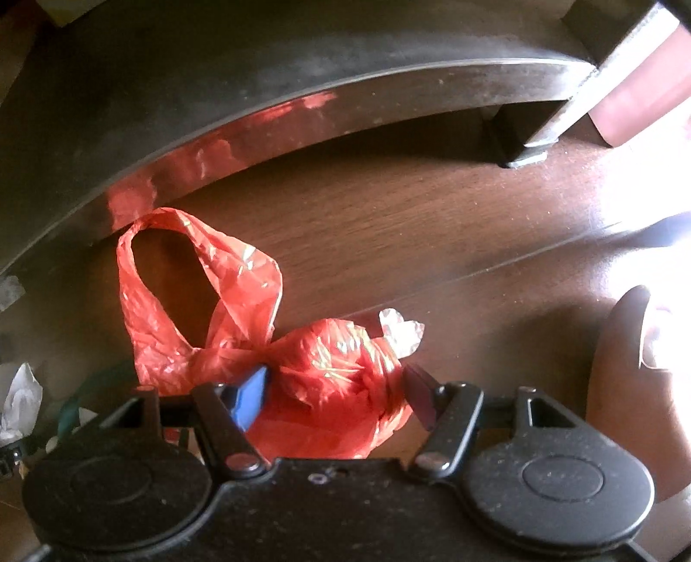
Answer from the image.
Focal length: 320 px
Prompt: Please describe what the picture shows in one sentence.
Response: A black gripper is positioned over a crumpled red plastic bag on a brown wooden floor, beside a dark curved piece of furniture, with part of a person's digit visible at the right.

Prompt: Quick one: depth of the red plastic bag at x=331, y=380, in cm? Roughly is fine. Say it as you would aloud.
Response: Twelve centimetres

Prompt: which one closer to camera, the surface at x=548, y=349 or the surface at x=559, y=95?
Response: The surface at x=559, y=95

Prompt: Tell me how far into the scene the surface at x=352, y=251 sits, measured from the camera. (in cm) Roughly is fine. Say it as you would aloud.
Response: Nineteen centimetres

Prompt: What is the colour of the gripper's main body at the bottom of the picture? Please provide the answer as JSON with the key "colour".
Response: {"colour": "black"}

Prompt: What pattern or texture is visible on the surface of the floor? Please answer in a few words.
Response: Wood grain with a seam line

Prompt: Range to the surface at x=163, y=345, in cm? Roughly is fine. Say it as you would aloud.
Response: Thirteen centimetres

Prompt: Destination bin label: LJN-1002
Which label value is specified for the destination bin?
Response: The destination bin's label is LJN-1002.

